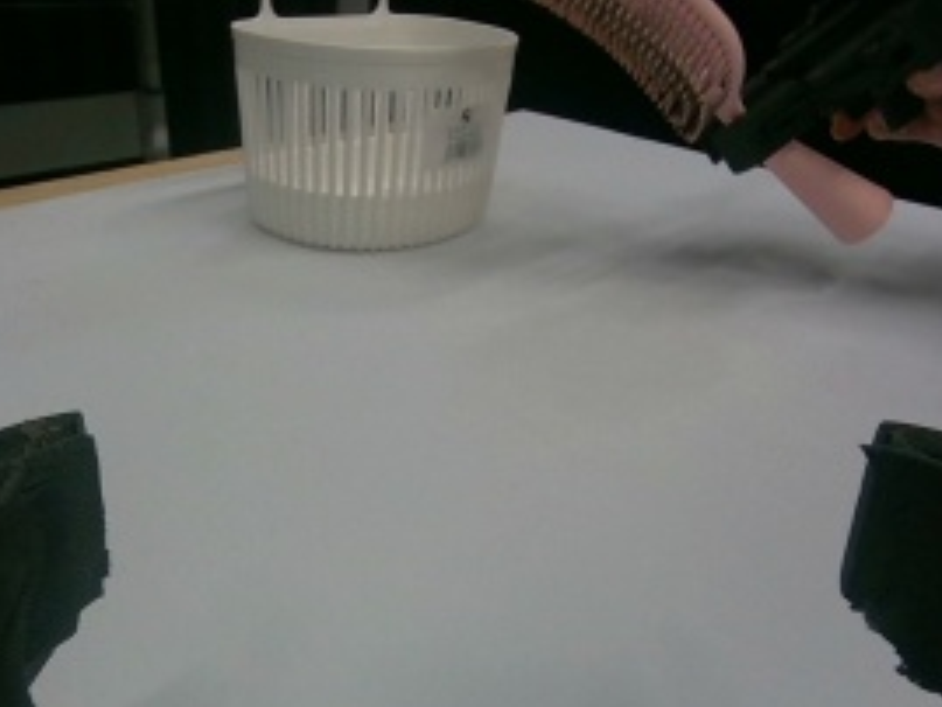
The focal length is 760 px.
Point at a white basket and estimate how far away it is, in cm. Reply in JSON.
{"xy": [369, 89], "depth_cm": 35.6}
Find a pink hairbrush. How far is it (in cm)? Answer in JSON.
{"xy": [670, 40], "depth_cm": 33.0}
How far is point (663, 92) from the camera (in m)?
0.354
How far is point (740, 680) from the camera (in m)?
0.189
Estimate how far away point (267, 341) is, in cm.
32.1
